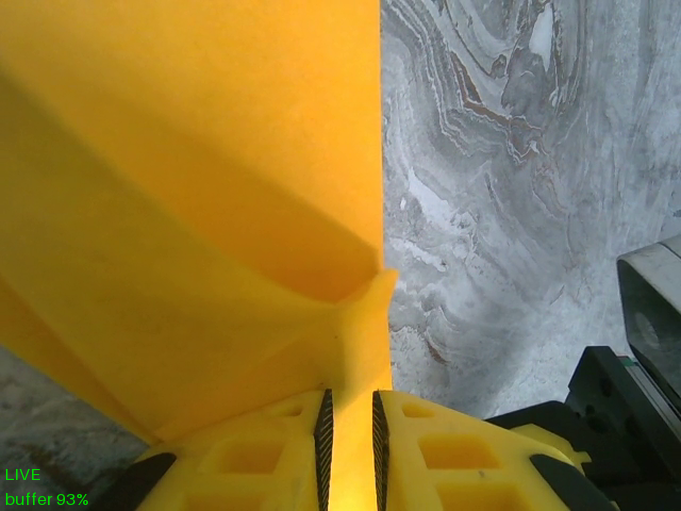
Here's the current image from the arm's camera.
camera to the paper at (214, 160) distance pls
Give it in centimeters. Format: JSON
{"answer_cm": 6.2}
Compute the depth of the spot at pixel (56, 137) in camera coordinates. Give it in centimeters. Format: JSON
{"answer_cm": 4.7}
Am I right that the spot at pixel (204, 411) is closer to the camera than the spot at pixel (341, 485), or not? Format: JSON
{"answer": true}
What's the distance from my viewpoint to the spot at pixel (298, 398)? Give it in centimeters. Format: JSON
{"answer_cm": 8.3}
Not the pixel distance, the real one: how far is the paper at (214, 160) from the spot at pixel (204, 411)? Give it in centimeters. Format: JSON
{"answer_cm": 4.2}
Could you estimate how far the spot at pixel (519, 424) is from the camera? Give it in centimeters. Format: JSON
{"answer_cm": 13.7}
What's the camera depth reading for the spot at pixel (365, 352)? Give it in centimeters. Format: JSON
{"answer_cm": 10.1}
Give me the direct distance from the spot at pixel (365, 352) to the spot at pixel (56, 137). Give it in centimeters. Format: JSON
{"answer_cm": 7.5}
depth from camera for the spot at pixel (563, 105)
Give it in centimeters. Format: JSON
{"answer_cm": 17.2}
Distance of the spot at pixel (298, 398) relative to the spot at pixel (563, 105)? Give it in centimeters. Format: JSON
{"answer_cm": 16.1}
